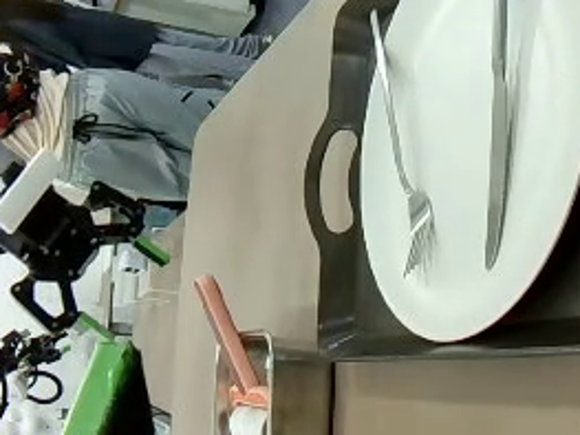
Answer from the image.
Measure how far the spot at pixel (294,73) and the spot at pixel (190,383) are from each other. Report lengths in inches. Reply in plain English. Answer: The actual distance between the spot at pixel (294,73) and the spot at pixel (190,383) is close to 19.9 inches.
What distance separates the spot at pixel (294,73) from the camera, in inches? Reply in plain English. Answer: In camera coordinates, the spot at pixel (294,73) has a depth of 33.0 inches.
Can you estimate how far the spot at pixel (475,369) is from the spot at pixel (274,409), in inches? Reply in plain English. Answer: The straight-line distance between the spot at pixel (274,409) and the spot at pixel (475,369) is 8.1 inches.
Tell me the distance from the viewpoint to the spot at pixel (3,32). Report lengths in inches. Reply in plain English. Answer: From where the picture was taken, the spot at pixel (3,32) is about 160.6 inches away.
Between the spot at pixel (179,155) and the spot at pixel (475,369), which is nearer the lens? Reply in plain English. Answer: Out of the spot at pixel (475,369) and the spot at pixel (179,155), closest to the camera is the spot at pixel (475,369).
